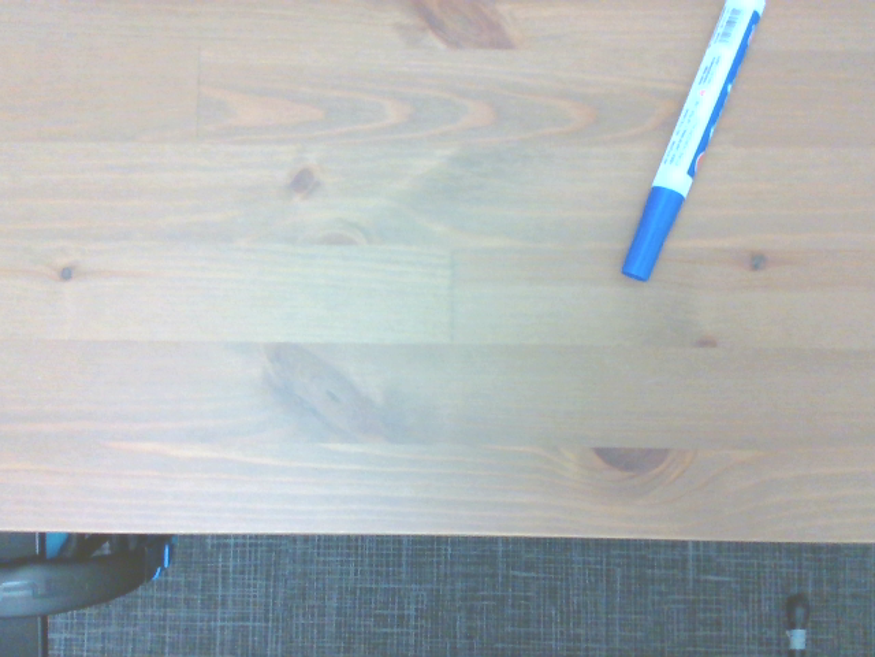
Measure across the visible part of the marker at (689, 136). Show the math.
Physical size ≈ 1.6 cm
Edges: (674, 130), (709, 144)
Apparent size = √((709 − 674)² + (144 − 130)²) = 38 px
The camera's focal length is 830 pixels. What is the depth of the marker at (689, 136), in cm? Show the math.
Depth = focal length × physical size / apparent size = 830 × 1.6 / 38 = 34.9 cm
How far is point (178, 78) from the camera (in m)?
0.386
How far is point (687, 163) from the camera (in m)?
0.363
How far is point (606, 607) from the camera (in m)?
1.032
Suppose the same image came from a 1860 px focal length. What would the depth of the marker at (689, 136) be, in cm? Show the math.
Depth = focal length × physical size / apparent size = 1860 × 1.6 / 38 = 78.3 cm
